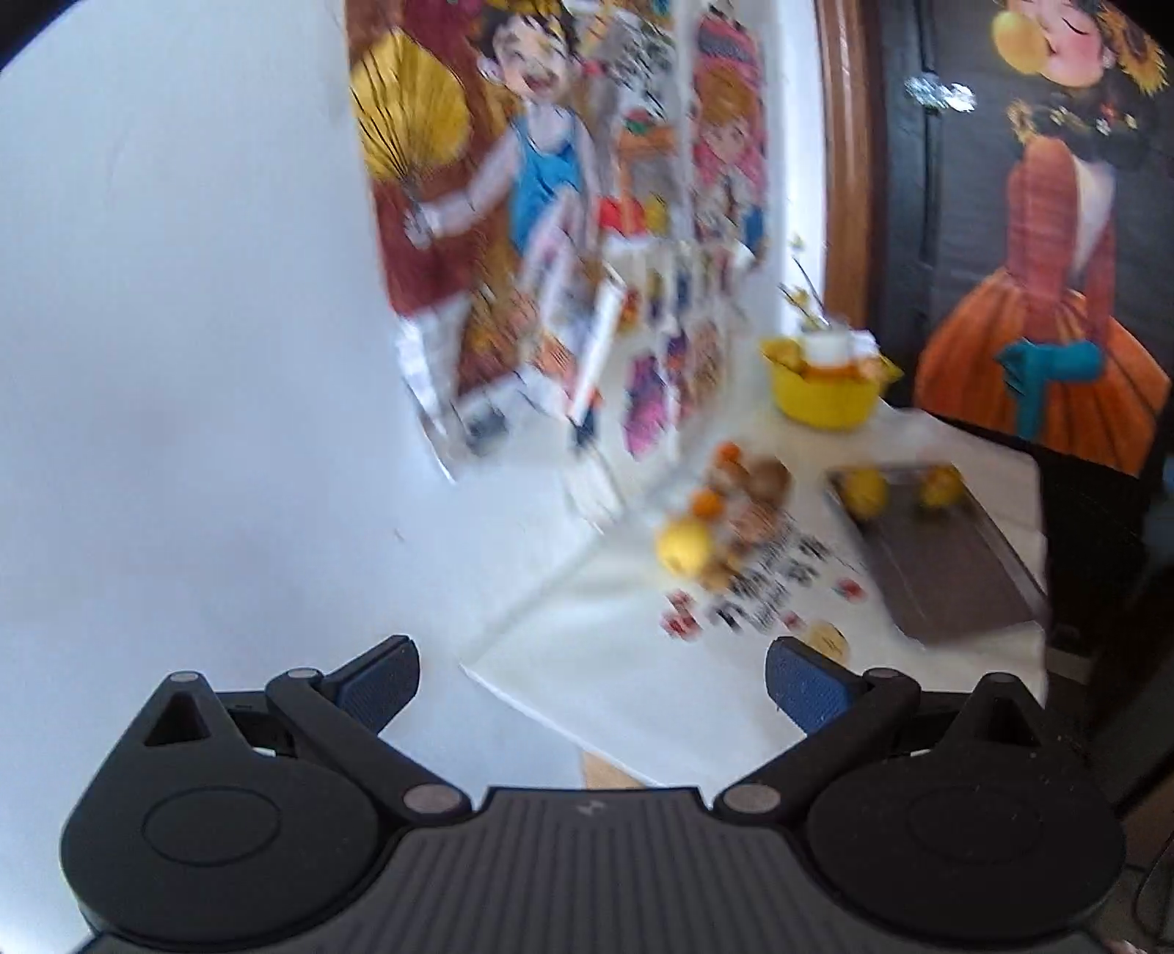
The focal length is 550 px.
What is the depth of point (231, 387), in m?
0.246
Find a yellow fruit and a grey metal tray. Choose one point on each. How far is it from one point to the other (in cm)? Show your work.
Yellow fruit: at (687, 541), depth ≈ 52.0 cm
Grey metal tray: at (947, 574), depth ≈ 50.6 cm
Offset across the image ≈ 30.5 cm
Depth offset = 52.0 − 50.6 = 1.4 cm
Distance = √(offset across the image² + depth offset²) = √(30.5² + 1.4²) = 30.5 cm
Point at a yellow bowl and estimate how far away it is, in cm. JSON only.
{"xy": [825, 402], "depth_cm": 72.0}
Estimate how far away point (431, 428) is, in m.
0.367
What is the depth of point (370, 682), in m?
0.108
